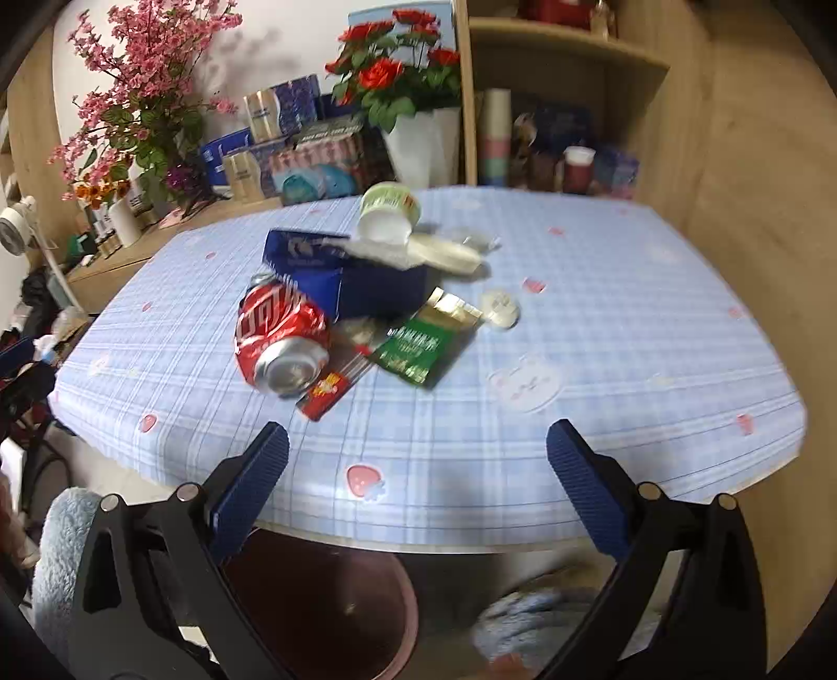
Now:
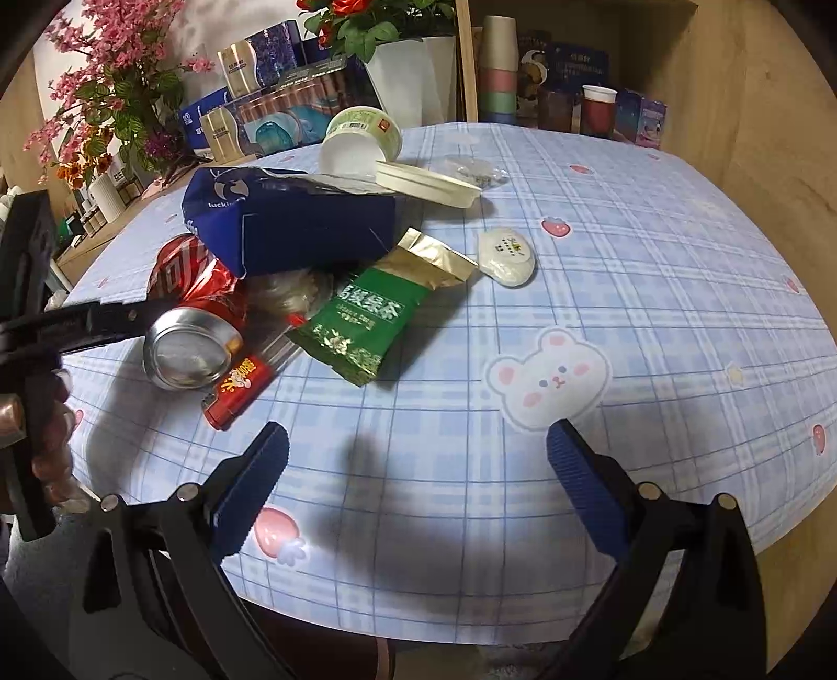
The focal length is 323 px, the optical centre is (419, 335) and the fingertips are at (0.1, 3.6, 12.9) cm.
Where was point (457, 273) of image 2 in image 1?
[467, 321]
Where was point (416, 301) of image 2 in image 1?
[446, 339]
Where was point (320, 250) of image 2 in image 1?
[382, 304]
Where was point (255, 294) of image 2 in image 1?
[333, 331]
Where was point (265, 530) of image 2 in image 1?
[355, 479]
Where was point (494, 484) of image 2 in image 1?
[496, 442]
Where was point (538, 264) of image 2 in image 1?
[520, 314]
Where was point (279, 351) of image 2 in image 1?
[352, 369]
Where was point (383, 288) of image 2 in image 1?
[425, 330]
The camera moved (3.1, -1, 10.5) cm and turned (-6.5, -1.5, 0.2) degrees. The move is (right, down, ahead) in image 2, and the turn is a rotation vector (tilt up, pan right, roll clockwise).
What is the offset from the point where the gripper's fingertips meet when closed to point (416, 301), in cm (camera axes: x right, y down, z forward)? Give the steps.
Match in image 1: (446, 339)
Lens distortion: small
Corrected for the turn = (446, 339) rotated by (6.5, 1.5, -0.2) degrees = (455, 302)
Shift in x = 455 - 416 = 39 px
Pixels from centre = 455 - 419 = 36 px
Depth = (focal length * move right - pixels from centre * move ahead) / shift = (323 * 3.1 - 36 * 10.5) / 39 = (1001.3 - 378) / 39 = 623.3 / 39 = 16.0 cm
Right of the camera = (x - centre x) * depth / focal length = (416 - 419) * 16.0 / 323 = -0.1 cm
Down from the camera = (y - centre y) * depth / focal length = (301 - 335) * 16.0 / 323 = -1.7 cm
Offset = (right, down, depth) - fingertips = (-0.1, -1.7, 16.0) - (0.1, 3.6, 12.9) = (-0.2, -5.3, 3.1) cm
Is that point where the fingertips would close? no
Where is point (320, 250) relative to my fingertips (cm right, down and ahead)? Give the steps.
Match in image 1: (382, 304)
Lens distortion: small
Corrected for the turn = (382, 304) rotated by (6.5, 1.5, -0.2) degrees = (390, 267)
Shift in x = 390 - 320 = 70 px
Pixels from centre = 390 - 419 = -29 px
Depth = (focal length * move right - pixels from centre * move ahead) / shift = (323 * 3.1 - (-29) * 10.5) / 70 = (1001.3 - (-304.5)) / 70 = 1305.8 / 70 = 18.7 cm
Right of the camera ≈ -6.0 cm
Down from the camera ≈ -5.2 cm
Offset = (right, down, depth) - fingertips = (-6.0, -5.2, 18.7) - (0.1, 3.6, 12.9) = (-6.1, -8.8, 5.8) cm
Is that point where the fingertips would close? no
